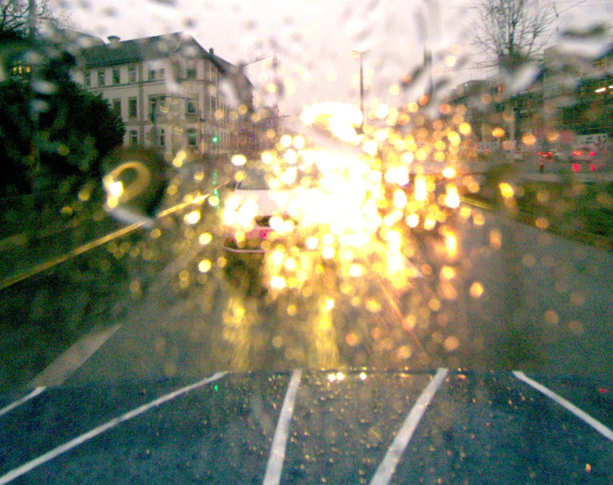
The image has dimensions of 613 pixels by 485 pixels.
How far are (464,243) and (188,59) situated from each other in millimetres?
44307

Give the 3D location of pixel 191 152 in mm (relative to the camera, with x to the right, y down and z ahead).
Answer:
(-12869, -9925, 46277)

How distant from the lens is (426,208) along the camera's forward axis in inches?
451

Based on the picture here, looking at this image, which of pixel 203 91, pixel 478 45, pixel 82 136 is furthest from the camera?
pixel 203 91

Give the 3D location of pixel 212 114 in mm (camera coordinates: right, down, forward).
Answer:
(-10868, -14627, 47163)

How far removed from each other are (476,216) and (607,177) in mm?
13148

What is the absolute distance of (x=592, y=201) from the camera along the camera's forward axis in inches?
460

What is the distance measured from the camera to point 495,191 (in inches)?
580

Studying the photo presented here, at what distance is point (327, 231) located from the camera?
20.7ft

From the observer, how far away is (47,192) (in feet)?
31.3

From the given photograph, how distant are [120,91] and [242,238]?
50023 millimetres

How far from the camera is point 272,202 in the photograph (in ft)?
21.3

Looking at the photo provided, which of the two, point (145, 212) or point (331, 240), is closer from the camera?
point (331, 240)

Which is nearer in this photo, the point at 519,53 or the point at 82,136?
the point at 82,136

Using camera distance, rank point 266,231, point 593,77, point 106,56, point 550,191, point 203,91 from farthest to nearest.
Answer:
1. point 593,77
2. point 106,56
3. point 203,91
4. point 550,191
5. point 266,231

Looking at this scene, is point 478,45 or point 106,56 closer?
point 478,45

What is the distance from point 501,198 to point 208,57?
4113 cm

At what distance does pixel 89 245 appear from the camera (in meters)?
9.19

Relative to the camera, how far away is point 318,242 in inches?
246

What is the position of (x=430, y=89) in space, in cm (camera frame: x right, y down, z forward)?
(521, -639, 1727)

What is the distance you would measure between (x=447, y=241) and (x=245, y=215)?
373 centimetres

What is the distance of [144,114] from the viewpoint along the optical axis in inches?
1835

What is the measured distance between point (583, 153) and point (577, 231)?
37239 mm
